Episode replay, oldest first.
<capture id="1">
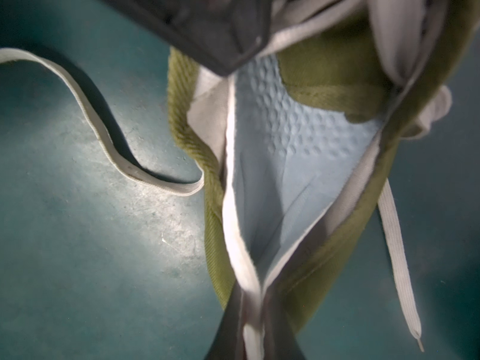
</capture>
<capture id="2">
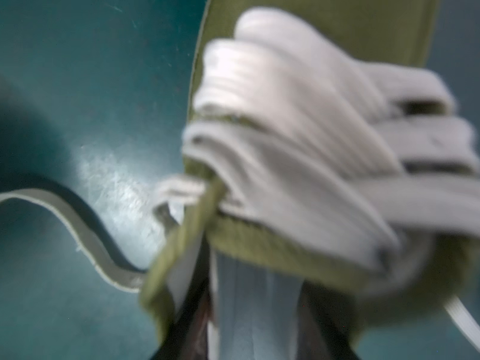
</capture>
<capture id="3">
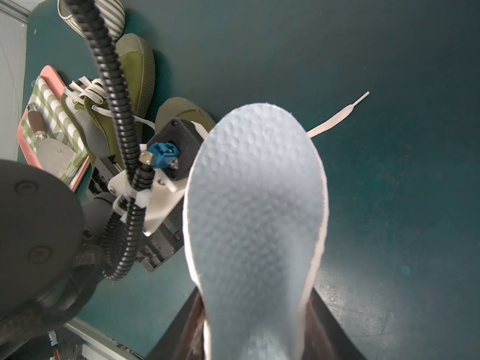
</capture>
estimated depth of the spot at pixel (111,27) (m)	0.401
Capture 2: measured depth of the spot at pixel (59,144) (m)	0.125
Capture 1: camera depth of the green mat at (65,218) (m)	0.155
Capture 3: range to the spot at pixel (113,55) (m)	0.089
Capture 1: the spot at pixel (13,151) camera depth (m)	0.145
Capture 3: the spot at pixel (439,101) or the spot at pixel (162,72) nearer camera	spot at pixel (439,101)
